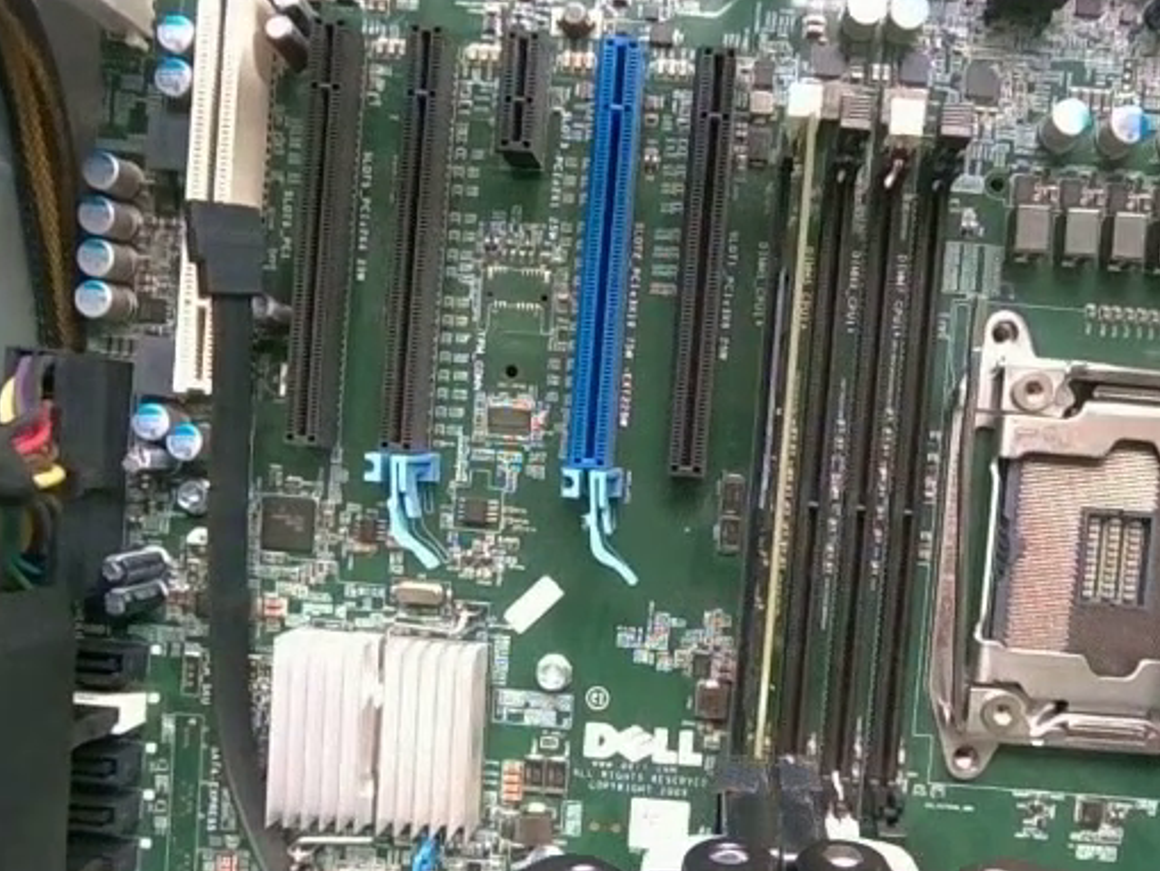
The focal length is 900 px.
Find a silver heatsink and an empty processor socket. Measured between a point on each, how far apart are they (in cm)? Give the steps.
Silver heatsink: at (377, 721), depth: about 19.4 cm
Empty processor socket: at (1117, 541), depth: about 19.7 cm
Difference across the image: about 16.7 cm
Depth difference = 19.7 - 19.4 = 0.3 cm
Distance = sqrt(difference across the image^2 + depth difference^2) = sqrt(16.7^2 + 0.3^2) = 16.7 cm
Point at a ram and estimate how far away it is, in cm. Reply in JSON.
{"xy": [775, 450], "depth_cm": 19.6}
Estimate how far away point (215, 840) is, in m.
0.20
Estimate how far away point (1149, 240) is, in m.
0.19
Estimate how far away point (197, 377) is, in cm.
18.5
